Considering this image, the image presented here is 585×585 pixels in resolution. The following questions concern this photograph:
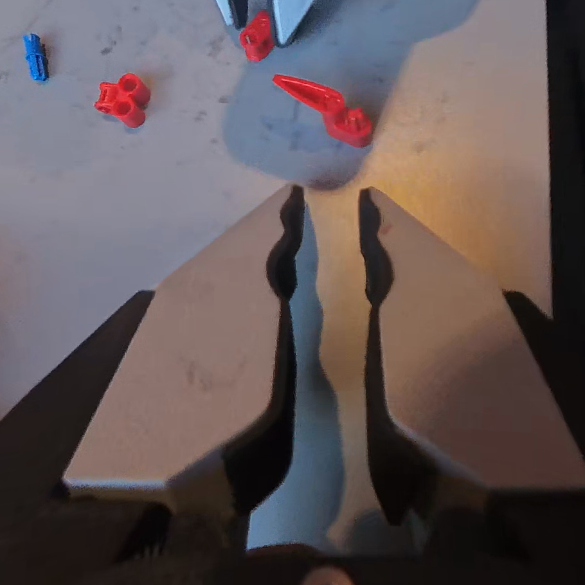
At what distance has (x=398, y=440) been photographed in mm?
71

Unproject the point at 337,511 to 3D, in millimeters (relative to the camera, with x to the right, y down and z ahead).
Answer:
(13, 58, 146)

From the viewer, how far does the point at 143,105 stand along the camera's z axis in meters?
0.170

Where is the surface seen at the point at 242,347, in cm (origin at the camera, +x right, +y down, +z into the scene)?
(-0.8, 0.8, 8.5)

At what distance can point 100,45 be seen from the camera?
0.178 m

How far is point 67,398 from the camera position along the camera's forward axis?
0.080 m

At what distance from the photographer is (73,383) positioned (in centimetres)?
8.2

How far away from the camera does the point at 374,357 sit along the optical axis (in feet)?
0.273

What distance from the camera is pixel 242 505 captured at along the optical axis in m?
0.078

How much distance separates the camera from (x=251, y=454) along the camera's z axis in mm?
72

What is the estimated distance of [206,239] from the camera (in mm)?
162
